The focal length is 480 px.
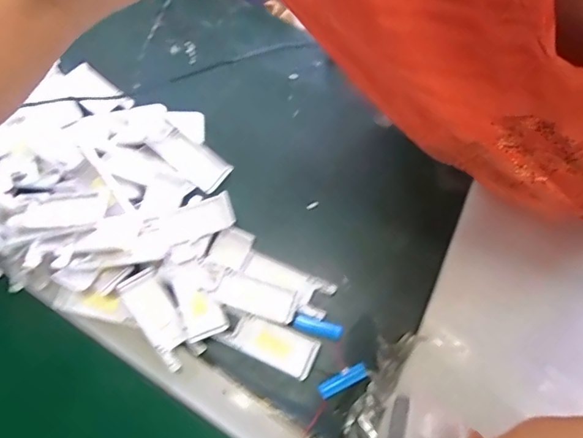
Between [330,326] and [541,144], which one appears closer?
[541,144]

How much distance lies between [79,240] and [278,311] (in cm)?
22.3

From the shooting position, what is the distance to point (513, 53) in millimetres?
249

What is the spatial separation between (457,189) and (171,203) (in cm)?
31.7

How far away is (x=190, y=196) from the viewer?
1.808ft

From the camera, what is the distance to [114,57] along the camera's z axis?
2.036 feet

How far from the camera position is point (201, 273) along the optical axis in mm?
514

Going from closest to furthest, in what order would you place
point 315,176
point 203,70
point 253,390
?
1. point 253,390
2. point 315,176
3. point 203,70

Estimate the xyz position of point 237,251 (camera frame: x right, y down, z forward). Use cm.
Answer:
(-5.9, 3.5, 53.1)

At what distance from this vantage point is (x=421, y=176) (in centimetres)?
54.1

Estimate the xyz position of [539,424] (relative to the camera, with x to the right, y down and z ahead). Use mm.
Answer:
(151, 125, 294)

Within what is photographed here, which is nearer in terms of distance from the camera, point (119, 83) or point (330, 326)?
point (330, 326)

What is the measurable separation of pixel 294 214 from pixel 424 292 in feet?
0.540

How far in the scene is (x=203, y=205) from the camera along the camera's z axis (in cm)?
53.3

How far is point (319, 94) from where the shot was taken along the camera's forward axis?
0.594 m

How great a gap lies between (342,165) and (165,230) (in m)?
0.212

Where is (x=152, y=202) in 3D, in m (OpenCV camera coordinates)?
(-0.157, -0.019, 0.544)

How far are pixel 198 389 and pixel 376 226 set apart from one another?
25.3 centimetres

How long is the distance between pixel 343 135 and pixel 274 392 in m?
0.297

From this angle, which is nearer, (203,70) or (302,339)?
(302,339)

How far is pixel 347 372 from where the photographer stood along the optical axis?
477 mm

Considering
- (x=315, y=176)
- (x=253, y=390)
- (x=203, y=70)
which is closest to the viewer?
(x=253, y=390)

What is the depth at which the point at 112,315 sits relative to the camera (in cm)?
50.7
